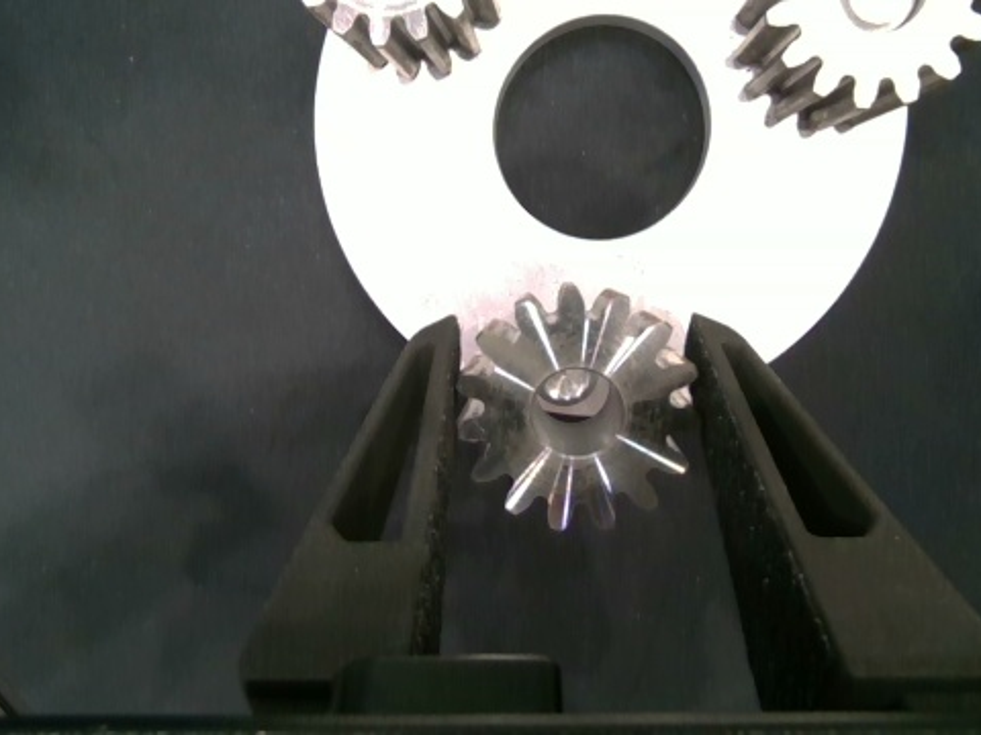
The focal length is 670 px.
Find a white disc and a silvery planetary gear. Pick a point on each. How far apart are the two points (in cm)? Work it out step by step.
White disc: at (753, 254), depth ≈ 15.6 cm
Silvery planetary gear: at (407, 33), depth ≈ 13.4 cm
Difference in the image plane ≈ 8.8 cm
Depth difference = 15.6 - 13.4 = 2.2 cm
Distance = sqrt(difference in the image plane^2 + depth difference^2) = sqrt(8.8^2 + 2.2^2) = 9.1 cm
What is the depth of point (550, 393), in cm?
11.1
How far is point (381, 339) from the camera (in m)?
0.176
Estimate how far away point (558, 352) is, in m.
0.109
